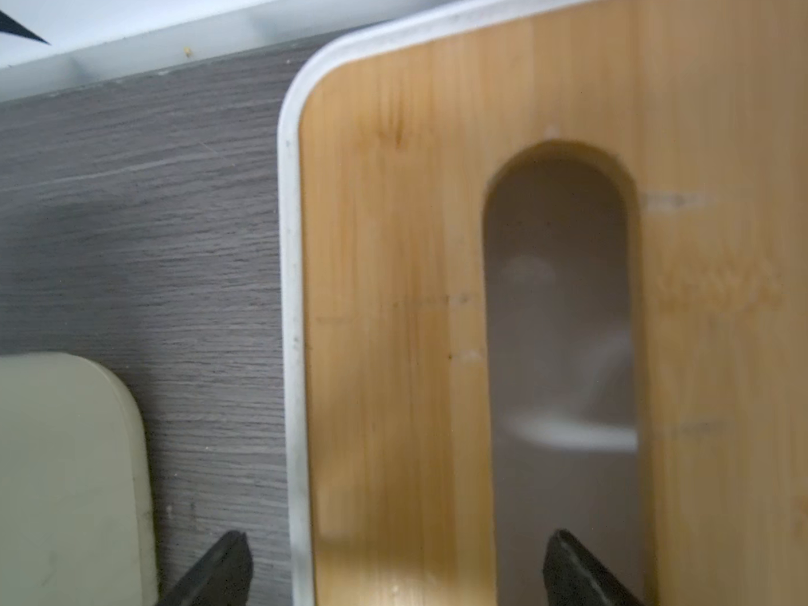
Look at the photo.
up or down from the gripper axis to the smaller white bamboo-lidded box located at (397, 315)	Up.
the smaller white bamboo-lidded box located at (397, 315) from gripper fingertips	2.2 inches.
